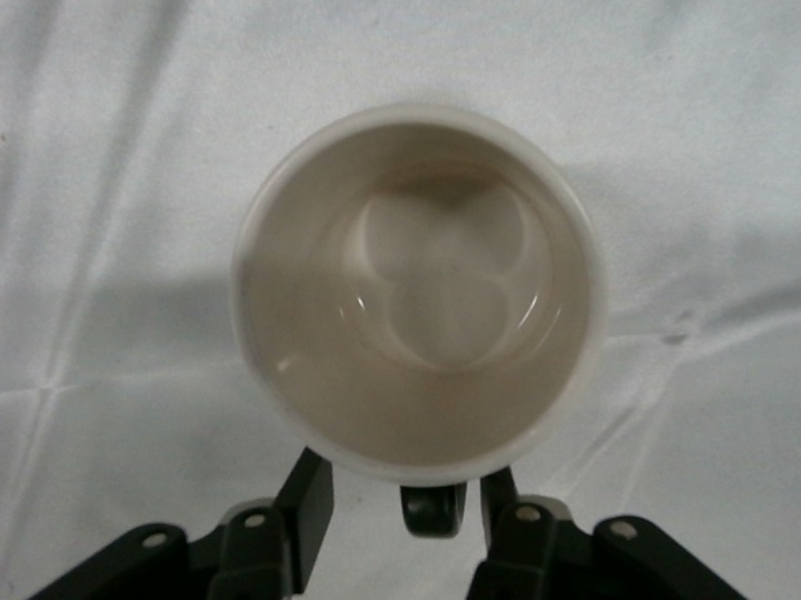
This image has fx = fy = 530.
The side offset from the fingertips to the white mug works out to 0.3 cm right.
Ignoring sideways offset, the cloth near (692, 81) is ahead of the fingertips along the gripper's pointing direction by 5.0 cm.
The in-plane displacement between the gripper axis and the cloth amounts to 10.8 cm right and 12.9 cm up.
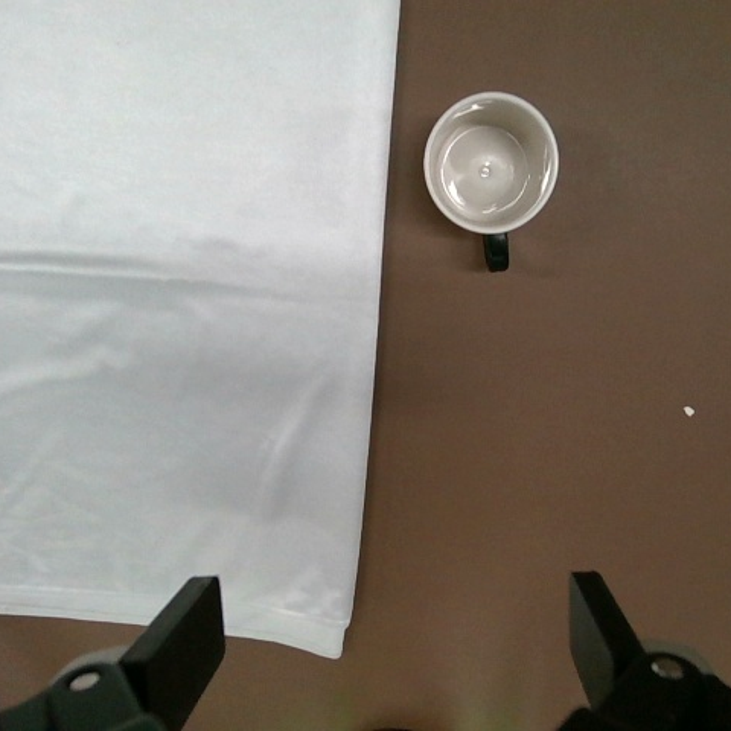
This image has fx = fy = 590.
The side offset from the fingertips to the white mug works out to 6.0 cm right.
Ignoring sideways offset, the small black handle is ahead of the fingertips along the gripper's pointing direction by 33.2 cm.
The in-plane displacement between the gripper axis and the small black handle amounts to 6.2 cm right and 12.4 cm up.
